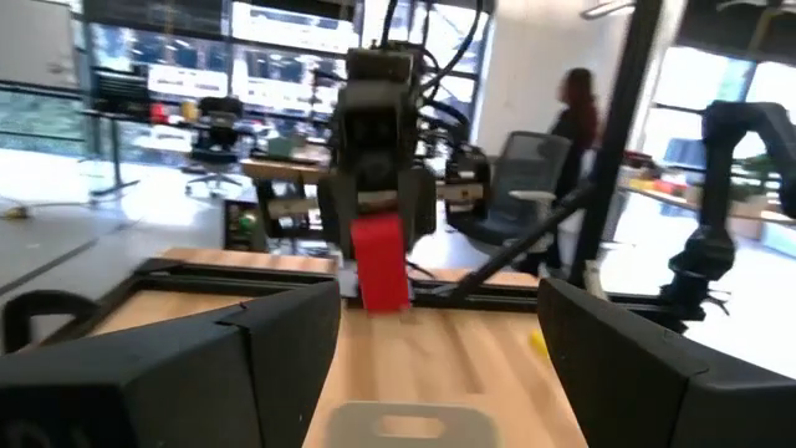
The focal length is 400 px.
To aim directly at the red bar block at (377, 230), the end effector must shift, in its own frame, down.
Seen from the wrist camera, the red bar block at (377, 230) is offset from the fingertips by 0.027 m left.
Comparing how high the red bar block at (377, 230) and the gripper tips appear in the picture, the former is higher.
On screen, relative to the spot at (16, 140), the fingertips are lower.
